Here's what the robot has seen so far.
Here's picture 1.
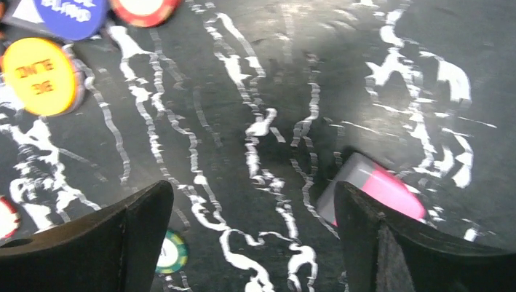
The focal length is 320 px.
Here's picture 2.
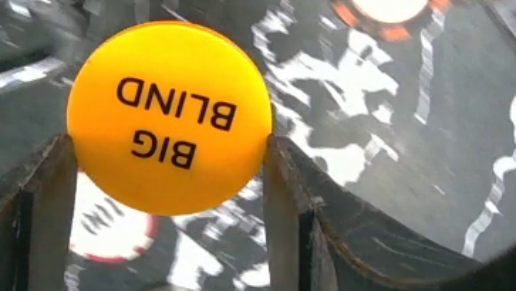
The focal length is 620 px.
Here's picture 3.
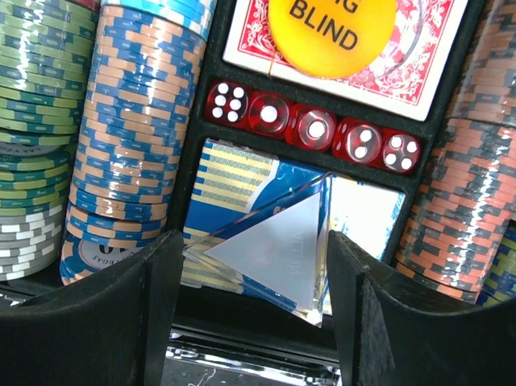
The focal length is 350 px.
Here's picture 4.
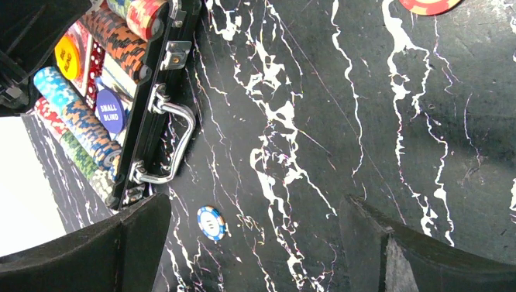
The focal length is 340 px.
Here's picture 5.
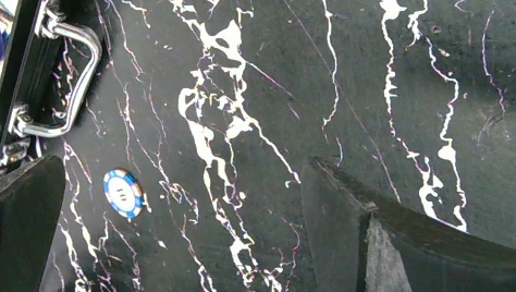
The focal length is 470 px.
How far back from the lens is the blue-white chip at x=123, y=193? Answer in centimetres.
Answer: 36
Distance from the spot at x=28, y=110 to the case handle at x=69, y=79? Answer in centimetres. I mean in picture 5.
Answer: 4
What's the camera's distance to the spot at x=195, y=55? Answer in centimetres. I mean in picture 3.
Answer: 13
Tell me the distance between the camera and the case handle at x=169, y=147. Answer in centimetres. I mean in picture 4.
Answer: 37
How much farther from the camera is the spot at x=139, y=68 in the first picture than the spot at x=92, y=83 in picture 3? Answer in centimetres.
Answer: 8
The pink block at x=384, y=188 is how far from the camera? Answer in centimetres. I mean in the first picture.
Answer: 18
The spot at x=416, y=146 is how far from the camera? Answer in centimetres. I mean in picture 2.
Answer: 23
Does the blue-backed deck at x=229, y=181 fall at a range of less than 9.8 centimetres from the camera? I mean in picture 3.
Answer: no
